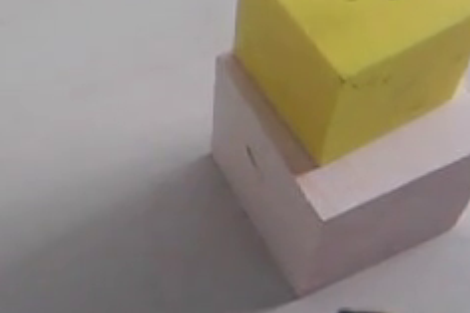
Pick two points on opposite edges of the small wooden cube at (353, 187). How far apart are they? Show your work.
Physical span ~ 10.2 cm
Endpoints: (222, 169), (467, 204)
Span in pixels = sqrt((467 - 222)**2 + (204 - 169)**2) = 247 px
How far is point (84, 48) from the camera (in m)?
0.49
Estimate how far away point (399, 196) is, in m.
0.36
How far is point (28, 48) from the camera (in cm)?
49.4
